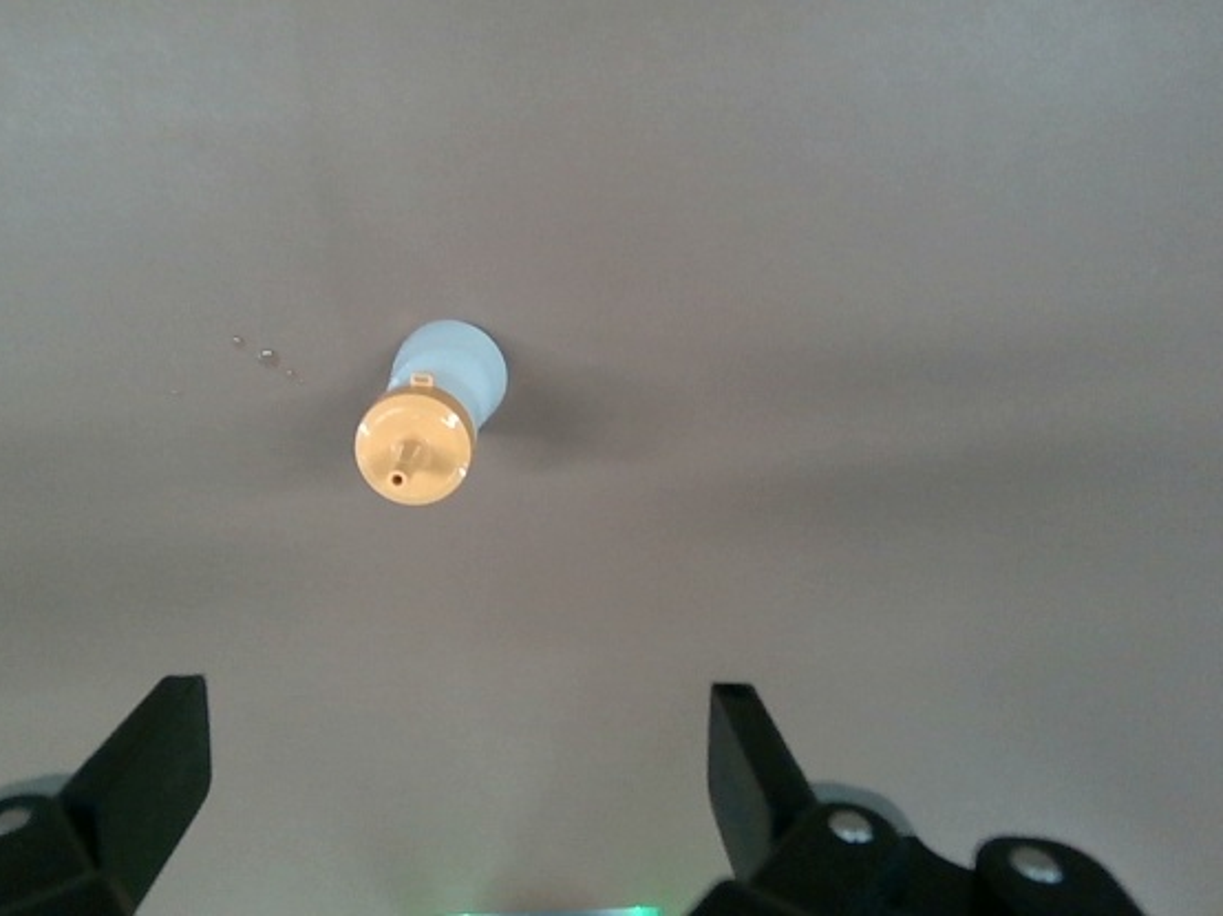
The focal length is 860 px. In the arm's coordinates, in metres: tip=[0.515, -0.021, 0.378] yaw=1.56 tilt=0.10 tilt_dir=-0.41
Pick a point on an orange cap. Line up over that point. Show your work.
Orange cap: pixel (413, 451)
Going straight down, the gripper lands at: (521, 361)
Gap right in the picture: about -0.044 m
Gap up in the picture: about -0.013 m
Picture right, in the arm's axes = (cos(yaw), sin(yaw)) = (cos(1.56), sin(1.56)) = (0.011, 1.000)
Picture up, in the arm's axes = (-sin(yaw), cos(yaw)) = (-1.000, 0.011)
Move = gap right * picture right + gap up * picture up = -0.044 * (0.011, 1.000) + (-0.013) * (-1.000, 0.011) = (0.013, -0.044) m
Target = tip + move = (0.515, -0.021) + (0.013, -0.044) = (0.528, -0.065) m
Length of the move = sqrt(0.013^2 + (-0.044)^2) = 0.046 m
Lined up already (within 0.02 m)? 0.046 >= 0.02, so no
